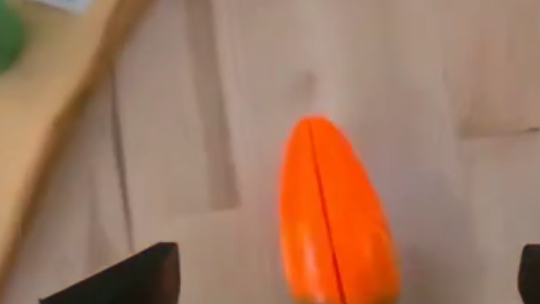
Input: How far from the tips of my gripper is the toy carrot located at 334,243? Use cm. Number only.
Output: 5.6
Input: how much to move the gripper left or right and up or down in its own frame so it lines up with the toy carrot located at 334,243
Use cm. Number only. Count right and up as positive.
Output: -0.1, -2.1
